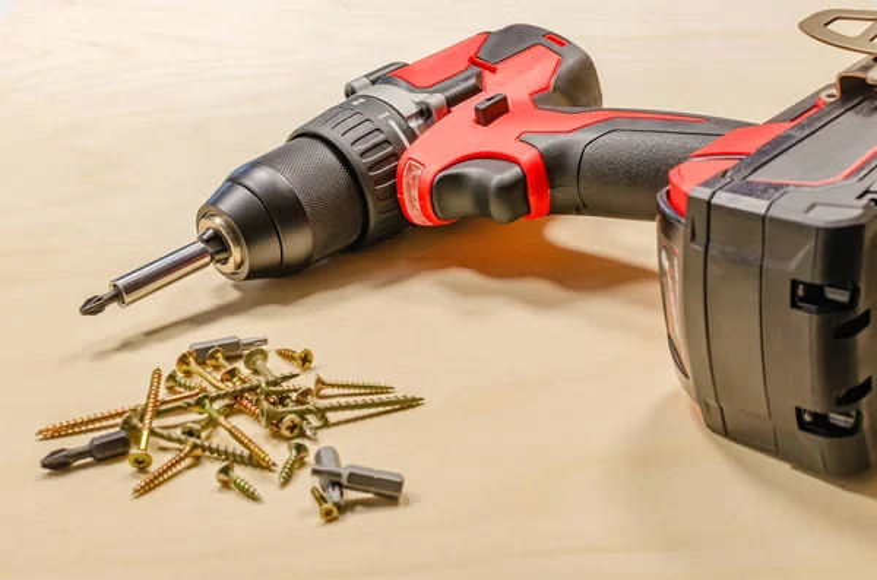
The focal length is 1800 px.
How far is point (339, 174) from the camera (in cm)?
67.2
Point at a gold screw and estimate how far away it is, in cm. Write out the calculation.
Position in the image: (107, 417)
Endpoints: (38, 436), (203, 392)
Size in pixels = sqrt((203 - 38)^2 + (436 - 392)^2) = 171 px
True size: about 5.7 cm
Distance from the camera = focal length * true size / size in pixels = 1800 * 5.7 / 171 = 60.0 cm
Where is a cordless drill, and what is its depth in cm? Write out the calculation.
Position in the image: (437, 148)
Endpoints: (86, 300), (741, 124)
Size in pixels = sqrt((741 - 86)^2 + (300 - 124)^2) = 678 px
True size: about 25.1 cm
Distance from the camera = focal length * true size / size in pixels = 1800 * 25.1 / 678 = 66.6 cm
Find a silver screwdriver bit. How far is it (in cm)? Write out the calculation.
Position in the image: (360, 478)
Endpoints: (312, 468), (401, 488)
Size in pixels = sqrt((401 - 312)^2 + (488 - 468)^2) = 91 px
True size: about 2.8 cm
Distance from the camera = focal length * true size / size in pixels = 1800 * 2.8 / 91 = 55.4 cm
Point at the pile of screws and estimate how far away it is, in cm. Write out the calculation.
Position in the image: (221, 403)
Endpoints: (40, 430), (420, 403)
Size in pixels = sqrt((420 - 40)^2 + (430 - 403)^2) = 381 px
True size: about 12.7 cm
Distance from the camera = focal length * true size / size in pixels = 1800 * 12.7 / 381 = 60.0 cm
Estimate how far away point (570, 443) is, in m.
0.572
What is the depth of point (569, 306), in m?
0.646
